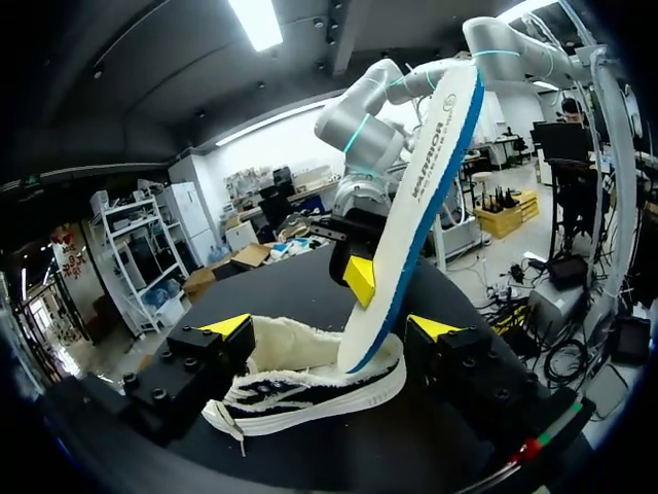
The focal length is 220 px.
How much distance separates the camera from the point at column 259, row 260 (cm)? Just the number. 148.0
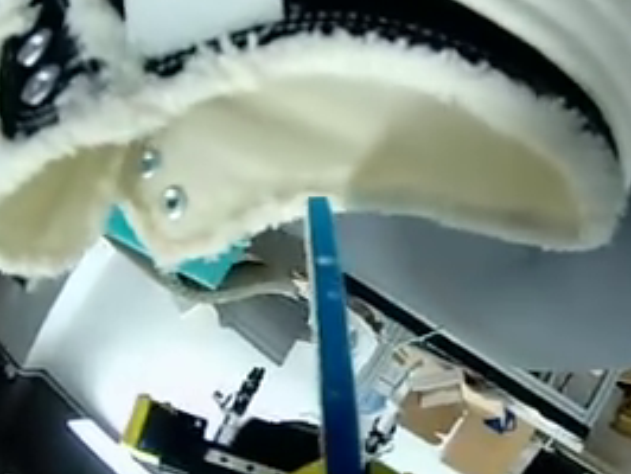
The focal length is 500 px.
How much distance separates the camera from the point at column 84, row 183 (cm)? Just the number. 15.1
